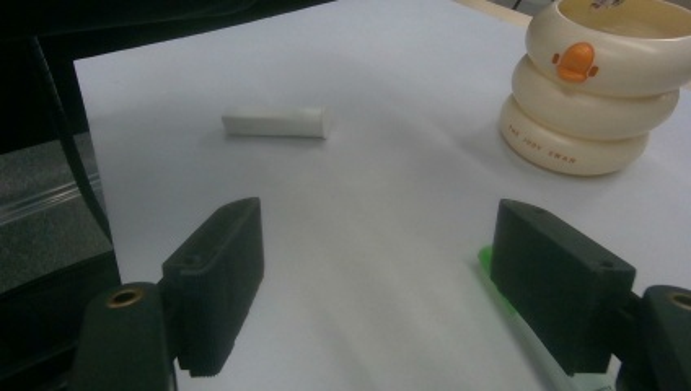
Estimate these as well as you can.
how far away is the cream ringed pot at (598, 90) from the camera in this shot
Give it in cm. Maybe 21.2 cm.
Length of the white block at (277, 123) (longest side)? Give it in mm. It measures roughly 92 mm.
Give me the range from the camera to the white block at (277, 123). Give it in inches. I'd estimate 11.5 in.
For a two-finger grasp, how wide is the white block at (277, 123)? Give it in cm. Around 2.3 cm across.
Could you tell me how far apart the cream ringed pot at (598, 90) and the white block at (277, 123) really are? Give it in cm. Roughly 22.4 cm.
